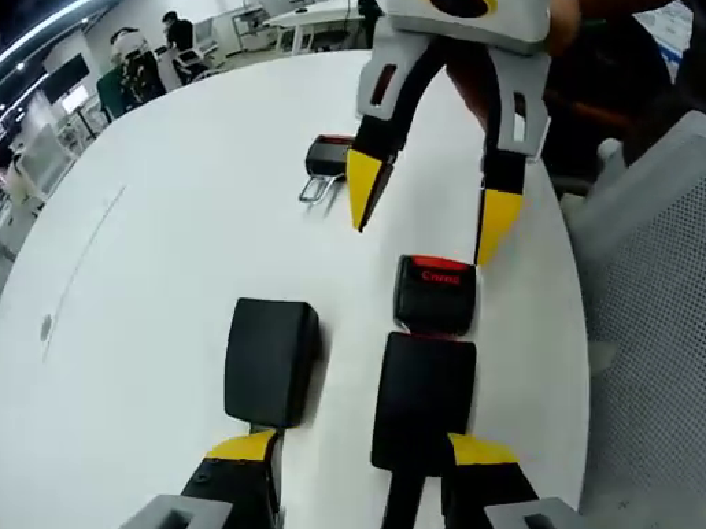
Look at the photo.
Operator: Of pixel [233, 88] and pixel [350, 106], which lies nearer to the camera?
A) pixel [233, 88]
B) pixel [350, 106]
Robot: B) pixel [350, 106]
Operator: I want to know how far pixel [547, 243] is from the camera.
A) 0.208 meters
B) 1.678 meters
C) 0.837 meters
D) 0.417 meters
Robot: A) 0.208 meters
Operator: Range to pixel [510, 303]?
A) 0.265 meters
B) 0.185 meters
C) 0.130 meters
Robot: B) 0.185 meters
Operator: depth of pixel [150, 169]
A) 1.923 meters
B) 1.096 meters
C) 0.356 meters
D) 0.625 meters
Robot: C) 0.356 meters
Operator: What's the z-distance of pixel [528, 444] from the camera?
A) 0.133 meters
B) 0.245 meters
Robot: A) 0.133 meters
